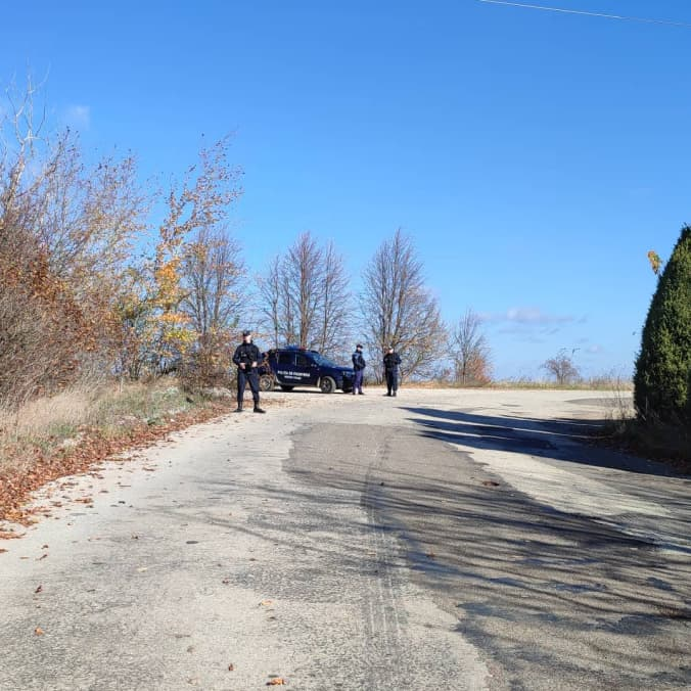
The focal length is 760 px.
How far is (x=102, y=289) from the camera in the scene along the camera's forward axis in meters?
17.5

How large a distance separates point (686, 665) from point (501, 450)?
9611 millimetres

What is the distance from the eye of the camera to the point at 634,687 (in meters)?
3.56

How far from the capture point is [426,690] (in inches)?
139

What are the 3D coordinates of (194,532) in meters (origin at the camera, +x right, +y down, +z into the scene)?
(-1.33, 1.64, 6.67)

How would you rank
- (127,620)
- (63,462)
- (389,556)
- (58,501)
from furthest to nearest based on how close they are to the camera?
(63,462) → (58,501) → (389,556) → (127,620)

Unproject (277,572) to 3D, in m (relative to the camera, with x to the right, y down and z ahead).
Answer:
(-0.49, 1.64, 5.46)

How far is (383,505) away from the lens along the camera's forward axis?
7902mm

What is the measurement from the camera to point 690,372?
13000 millimetres

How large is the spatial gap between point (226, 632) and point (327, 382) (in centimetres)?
2714

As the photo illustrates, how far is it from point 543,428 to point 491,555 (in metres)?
12.9

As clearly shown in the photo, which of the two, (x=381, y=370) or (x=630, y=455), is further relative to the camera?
(x=381, y=370)

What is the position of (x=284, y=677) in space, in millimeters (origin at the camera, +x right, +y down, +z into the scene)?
(-295, 1608, 3678)

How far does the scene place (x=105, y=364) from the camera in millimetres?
17234

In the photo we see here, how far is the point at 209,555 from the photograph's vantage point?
19.4ft

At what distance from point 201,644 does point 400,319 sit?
46253 mm

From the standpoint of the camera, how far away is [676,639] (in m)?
4.21

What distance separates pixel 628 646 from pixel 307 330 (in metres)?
45.5

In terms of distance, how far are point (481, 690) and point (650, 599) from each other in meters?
1.95

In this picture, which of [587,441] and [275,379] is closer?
[587,441]

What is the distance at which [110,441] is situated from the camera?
12.6m

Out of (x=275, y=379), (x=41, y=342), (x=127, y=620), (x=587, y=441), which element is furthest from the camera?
(x=275, y=379)

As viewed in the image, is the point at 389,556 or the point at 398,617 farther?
the point at 389,556
